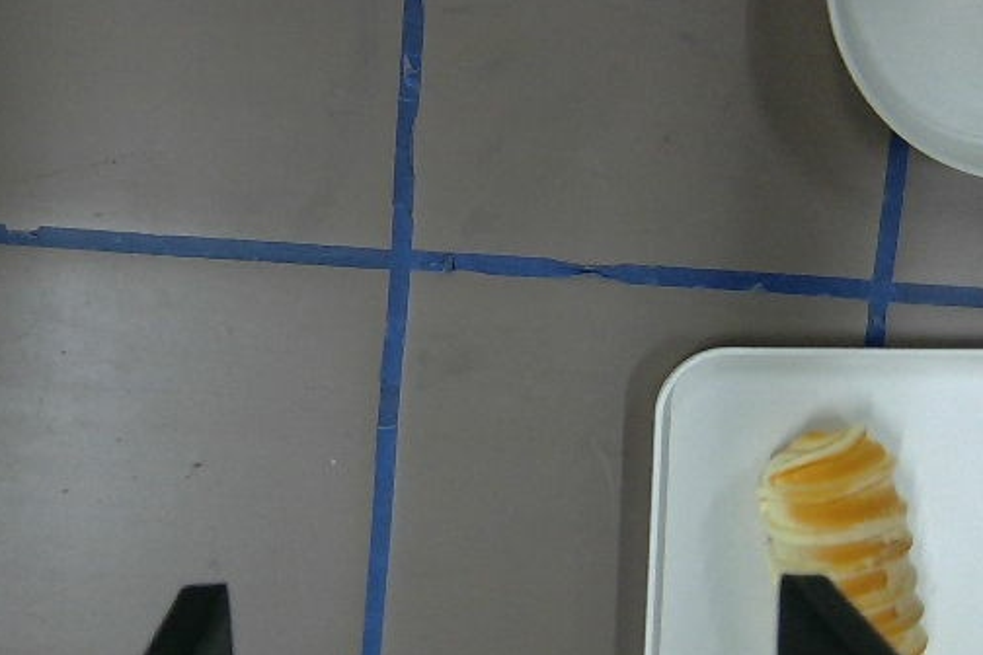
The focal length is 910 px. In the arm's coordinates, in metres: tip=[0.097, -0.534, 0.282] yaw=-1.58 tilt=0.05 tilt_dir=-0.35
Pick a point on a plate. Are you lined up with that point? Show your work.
Plate: pixel (962, 418)
Where the gripper would land: (447, 354)
Offset right in the image ≈ 0.257 m
Offset up in the image ≈ -0.039 m
Image right, in the arm's axes = (cos(yaw), sin(yaw)) = (cos(-1.58), sin(-1.58)) = (-0.009, -1.000)
Image up, in the arm's axes = (-sin(yaw), cos(yaw)) = (1.000, -0.009)
Move = offset right * image right + offset up * image up = 0.257 * (-0.009, -1.000) + (-0.039) * (1.000, -0.009) = (-0.041, -0.257) m
Goal = tip + move = (0.097, -0.534) + (-0.041, -0.257) = (0.056, -0.791) m
Distance to move = sqrt((-0.041)^2 + (-0.257)^2) = 0.260 m
Lined up (within 0.02 m)? 0.260 >= 0.02, so no
